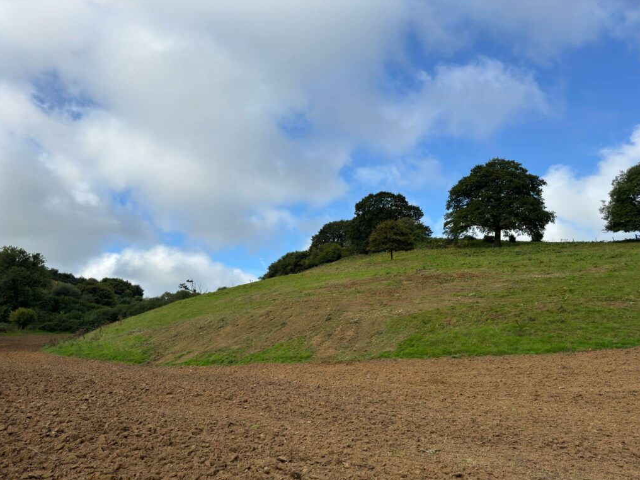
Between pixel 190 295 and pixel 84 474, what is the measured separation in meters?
58.6

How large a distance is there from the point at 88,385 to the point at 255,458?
6.20 m

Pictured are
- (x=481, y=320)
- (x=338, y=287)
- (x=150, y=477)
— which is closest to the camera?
(x=150, y=477)

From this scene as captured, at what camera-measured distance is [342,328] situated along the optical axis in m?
20.4

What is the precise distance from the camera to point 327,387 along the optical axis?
11.9 meters

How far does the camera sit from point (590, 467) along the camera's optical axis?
232 inches

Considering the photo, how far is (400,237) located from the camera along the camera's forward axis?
48.3 meters

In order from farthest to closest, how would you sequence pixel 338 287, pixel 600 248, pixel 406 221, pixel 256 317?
pixel 406 221
pixel 600 248
pixel 338 287
pixel 256 317

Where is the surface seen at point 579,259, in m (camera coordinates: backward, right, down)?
(-33.44, 22.67, 1.69)

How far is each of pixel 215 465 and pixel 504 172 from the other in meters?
52.9

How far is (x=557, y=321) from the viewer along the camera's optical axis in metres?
17.2

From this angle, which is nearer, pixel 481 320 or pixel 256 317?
pixel 481 320

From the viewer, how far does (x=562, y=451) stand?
647cm

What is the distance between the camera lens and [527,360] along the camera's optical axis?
13.9 m

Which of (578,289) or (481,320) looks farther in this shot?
(578,289)

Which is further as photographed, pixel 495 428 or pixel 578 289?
pixel 578 289

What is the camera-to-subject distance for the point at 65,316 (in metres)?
61.6

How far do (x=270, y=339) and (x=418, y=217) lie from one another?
58.1m

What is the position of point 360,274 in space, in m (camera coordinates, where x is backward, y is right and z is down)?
(-37.06, 3.87, 3.39)

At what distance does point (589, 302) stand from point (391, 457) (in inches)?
716

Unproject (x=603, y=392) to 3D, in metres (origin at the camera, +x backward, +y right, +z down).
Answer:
(-10.05, 7.42, 3.99)

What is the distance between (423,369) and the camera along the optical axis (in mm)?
13921

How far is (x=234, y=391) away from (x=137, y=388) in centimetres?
242
